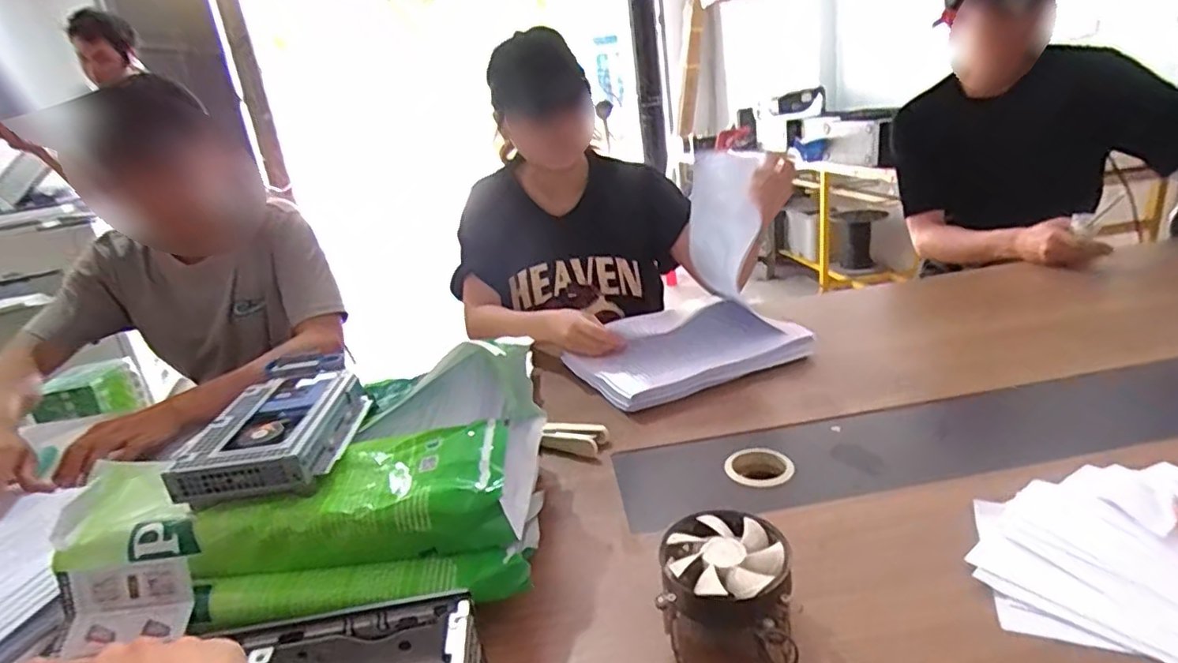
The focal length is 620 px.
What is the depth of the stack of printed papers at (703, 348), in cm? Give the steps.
Opposite edges: (586, 382), (796, 324)
Actual span ≈ 31.5 cm
Span in the image = √((796 − 586)² + (382 − 324)²) = 218 px
Distance from the camera = focal length × actual span ÷ span in the image = 620 × 31.5 ÷ 218 = 89.6 cm
